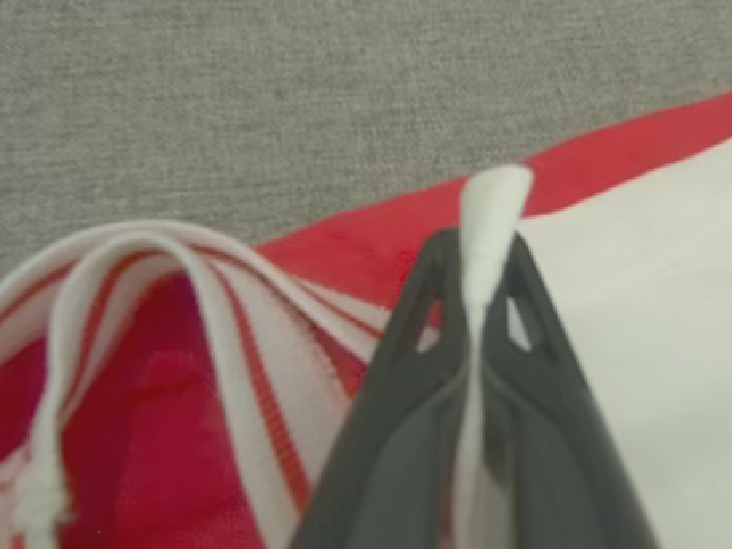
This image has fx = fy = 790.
the spot at pixel <306, 120> minus the spot at pixel <718, 275> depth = 2.8 centimetres
distance the spot at pixel <150, 402> to the spot at pixel <351, 189> = 4.7 centimetres
the spot at pixel <98, 208> vs the spot at pixel <643, 302> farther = The spot at pixel <98, 208>
the spot at pixel <351, 189>/the spot at pixel <150, 402> closer to camera = The spot at pixel <150, 402>
